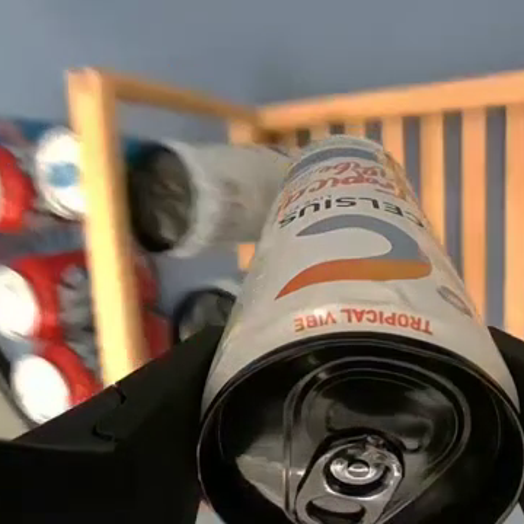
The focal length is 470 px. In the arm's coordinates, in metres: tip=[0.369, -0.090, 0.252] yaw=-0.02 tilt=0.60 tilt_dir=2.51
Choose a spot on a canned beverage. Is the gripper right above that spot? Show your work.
Canned beverage: pixel (361, 427)
Going straight down, the gripper lands at: (349, 348)
Gap right in the picture ≈ 0.015 m
Gap up in the picture ≈ -0.007 m
Picture right, in the arm's axes = (cos(yaw), sin(yaw)) = (cos(-0.02), sin(-0.02)) = (1.000, -0.020)
Picture up, in the arm's axes = (-sin(yaw), cos(yaw)) = (0.020, 1.000)
Move = gap right · picture right + gap up · picture up = 0.015 · (1.000, -0.020) + (-0.007) · (0.020, 1.000) = (0.015, -0.007) m
New position = tip + move = (0.369, -0.090) + (0.015, -0.007) = (0.384, -0.097) m
Distance to move = √(0.015² + (-0.007)²) = 0.017 m
Lined up (within 0.02 m)? 0.017 < 0.02, so yes
